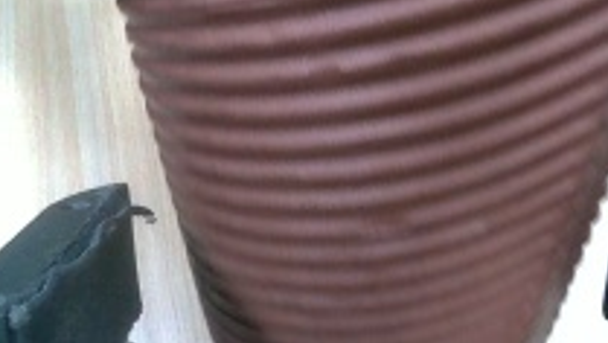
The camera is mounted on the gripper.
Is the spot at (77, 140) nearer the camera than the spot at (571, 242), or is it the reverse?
In the comparison between the spot at (77, 140) and the spot at (571, 242), the closer to the camera is the spot at (571, 242).
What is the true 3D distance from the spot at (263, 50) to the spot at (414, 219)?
Taking depth into account, the spot at (263, 50) and the spot at (414, 219) are 2.5 cm apart.
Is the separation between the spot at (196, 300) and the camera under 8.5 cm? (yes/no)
No
